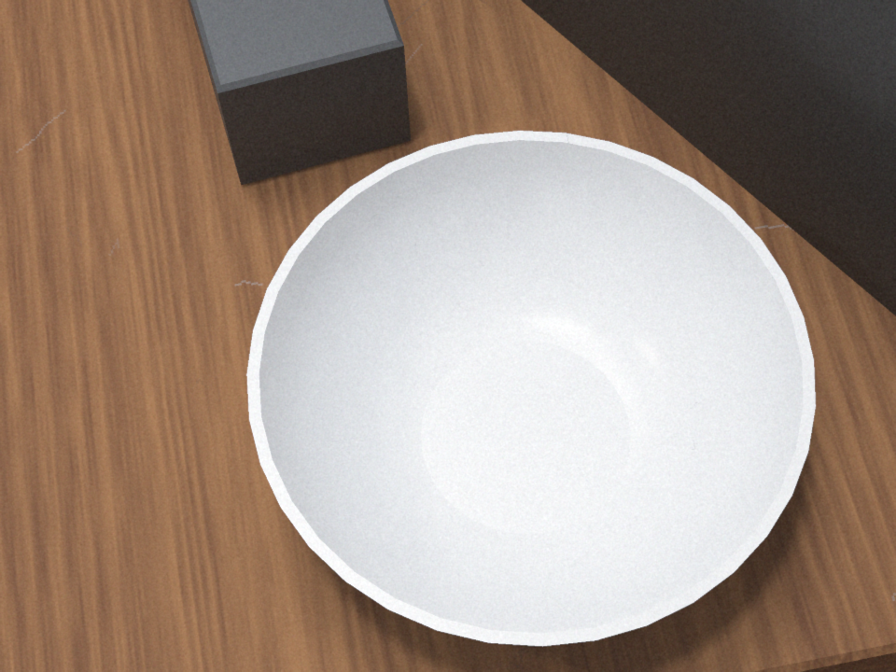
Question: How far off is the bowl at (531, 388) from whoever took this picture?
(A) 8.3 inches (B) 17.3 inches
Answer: B

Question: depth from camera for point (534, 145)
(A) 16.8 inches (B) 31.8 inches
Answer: A

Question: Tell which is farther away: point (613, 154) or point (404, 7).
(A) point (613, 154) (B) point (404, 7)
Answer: B

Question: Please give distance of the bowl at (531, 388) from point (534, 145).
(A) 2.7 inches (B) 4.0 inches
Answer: A

